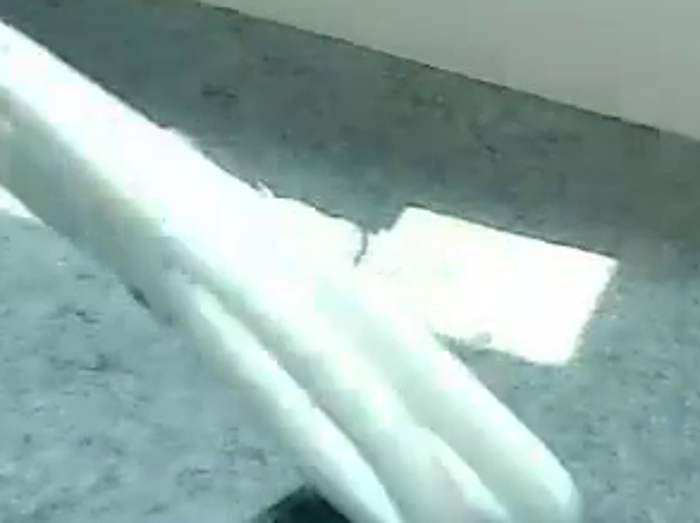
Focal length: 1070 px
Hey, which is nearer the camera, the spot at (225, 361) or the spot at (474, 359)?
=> the spot at (225, 361)
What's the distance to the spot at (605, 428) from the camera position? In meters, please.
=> approximately 0.351 m
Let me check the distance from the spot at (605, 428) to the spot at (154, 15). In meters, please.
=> approximately 0.279 m
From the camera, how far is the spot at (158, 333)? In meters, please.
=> approximately 0.355 m
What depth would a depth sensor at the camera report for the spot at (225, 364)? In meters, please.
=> approximately 0.114 m
